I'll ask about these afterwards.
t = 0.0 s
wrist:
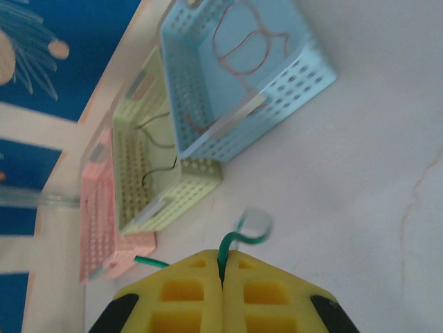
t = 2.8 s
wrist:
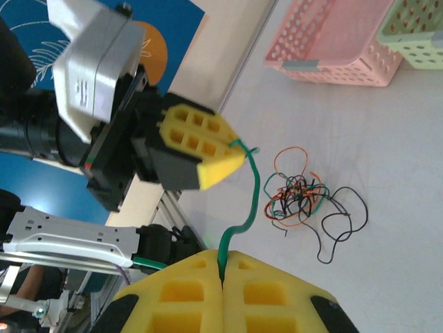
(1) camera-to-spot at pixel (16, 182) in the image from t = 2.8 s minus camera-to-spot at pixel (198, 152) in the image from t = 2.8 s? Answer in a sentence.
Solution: Relative to the spot at pixel (198, 152) in the image from t = 2.8 s, the spot at pixel (16, 182) in the image from t = 2.8 s is further back by 0.446 m.
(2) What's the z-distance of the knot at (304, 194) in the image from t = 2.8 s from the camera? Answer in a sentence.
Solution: The distance between the lens and the knot at (304, 194) in the image from t = 2.8 s is 0.389 m.
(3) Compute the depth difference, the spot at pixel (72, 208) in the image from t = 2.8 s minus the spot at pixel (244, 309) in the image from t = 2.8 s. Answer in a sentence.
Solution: Subtracting the depth of the spot at pixel (244, 309) in the image from t = 2.8 s from that of the spot at pixel (72, 208) in the image from t = 2.8 s gives 0.644 m.
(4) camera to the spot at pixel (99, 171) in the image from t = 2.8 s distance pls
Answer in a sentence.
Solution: The spot at pixel (99, 171) in the image from t = 2.8 s is at a depth of 0.162 m.
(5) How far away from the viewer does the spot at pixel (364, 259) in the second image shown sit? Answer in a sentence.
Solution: From where the picture was taken, the spot at pixel (364, 259) in the second image shown is about 0.316 m away.
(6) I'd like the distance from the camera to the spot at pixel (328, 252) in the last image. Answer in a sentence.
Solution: From the lens, the spot at pixel (328, 252) in the last image is about 0.355 m away.
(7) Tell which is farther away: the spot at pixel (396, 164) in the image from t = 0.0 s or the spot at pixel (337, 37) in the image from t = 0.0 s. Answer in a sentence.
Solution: Between the spot at pixel (337, 37) in the image from t = 0.0 s and the spot at pixel (396, 164) in the image from t = 0.0 s, the one that lies farther from the camera is the spot at pixel (337, 37) in the image from t = 0.0 s.
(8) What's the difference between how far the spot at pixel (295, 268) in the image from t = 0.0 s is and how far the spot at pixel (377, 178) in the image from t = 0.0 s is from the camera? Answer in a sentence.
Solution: The spot at pixel (295, 268) in the image from t = 0.0 s is more remote from the camera than the spot at pixel (377, 178) in the image from t = 0.0 s by 0.045 m.
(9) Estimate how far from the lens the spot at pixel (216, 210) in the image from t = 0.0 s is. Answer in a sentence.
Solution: The spot at pixel (216, 210) in the image from t = 0.0 s has a depth from the camera of 0.410 m.
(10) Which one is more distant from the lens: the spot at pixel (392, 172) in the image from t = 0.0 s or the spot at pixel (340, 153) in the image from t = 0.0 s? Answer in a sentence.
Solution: Between the spot at pixel (392, 172) in the image from t = 0.0 s and the spot at pixel (340, 153) in the image from t = 0.0 s, the greater distance from the camera belongs to the spot at pixel (340, 153) in the image from t = 0.0 s.
